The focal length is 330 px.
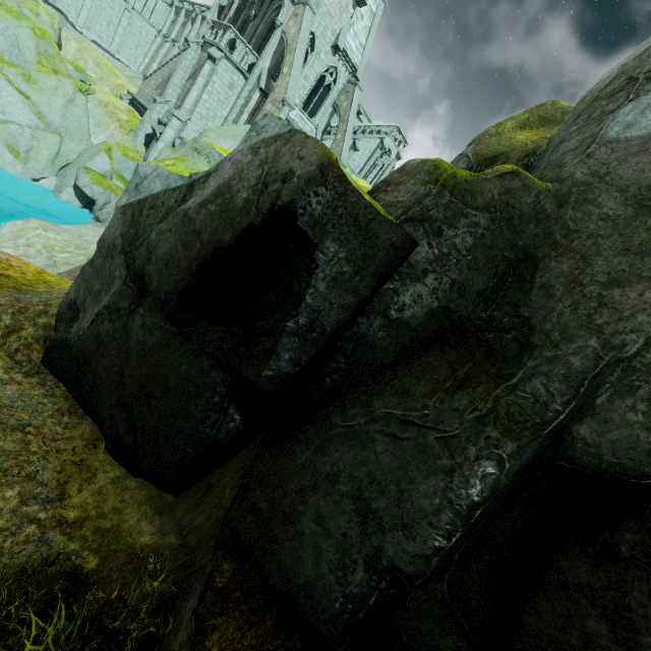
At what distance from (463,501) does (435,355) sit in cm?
128

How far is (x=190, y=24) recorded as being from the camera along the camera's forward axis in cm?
4100

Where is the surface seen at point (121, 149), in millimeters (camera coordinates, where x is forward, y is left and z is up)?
(21719, 13608, 11776)

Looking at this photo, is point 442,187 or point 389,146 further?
point 389,146

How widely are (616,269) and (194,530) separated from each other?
522 cm

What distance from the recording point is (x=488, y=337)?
10.1ft

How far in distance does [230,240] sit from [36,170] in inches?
992

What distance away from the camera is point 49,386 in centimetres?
498

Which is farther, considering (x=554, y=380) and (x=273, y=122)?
(x=273, y=122)

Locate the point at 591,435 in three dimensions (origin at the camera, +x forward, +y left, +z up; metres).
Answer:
(2.49, -2.04, -0.85)

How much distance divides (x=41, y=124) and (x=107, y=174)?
4018 millimetres

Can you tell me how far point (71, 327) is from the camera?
4.73 metres

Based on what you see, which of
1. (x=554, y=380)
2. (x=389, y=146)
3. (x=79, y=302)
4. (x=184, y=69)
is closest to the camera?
(x=554, y=380)

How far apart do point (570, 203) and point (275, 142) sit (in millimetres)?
2674

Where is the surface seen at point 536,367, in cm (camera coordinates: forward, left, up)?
(261, -169, -34)

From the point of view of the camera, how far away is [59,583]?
11.2 feet

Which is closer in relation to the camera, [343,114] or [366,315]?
[366,315]

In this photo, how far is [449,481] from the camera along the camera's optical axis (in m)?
2.67

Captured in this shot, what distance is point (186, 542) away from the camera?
13.5 ft

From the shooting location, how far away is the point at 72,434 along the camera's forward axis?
4605mm

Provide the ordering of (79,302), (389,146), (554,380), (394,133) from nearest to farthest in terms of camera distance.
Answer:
(554,380), (79,302), (389,146), (394,133)

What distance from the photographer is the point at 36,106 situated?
63.3 ft

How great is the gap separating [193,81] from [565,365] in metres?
29.3
